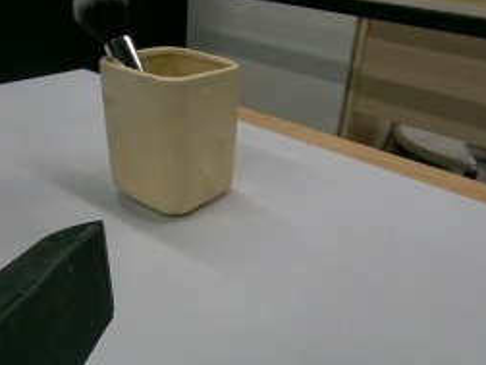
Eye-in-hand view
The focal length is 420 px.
<question>Turn this picture through a half turn: is the cream square ceramic cup then on the left or right of it?</question>
<answer>right</answer>
<question>Which side edge, right or left, could the cream square ceramic cup reach only after the longer sideways trip?</question>
<answer>right</answer>
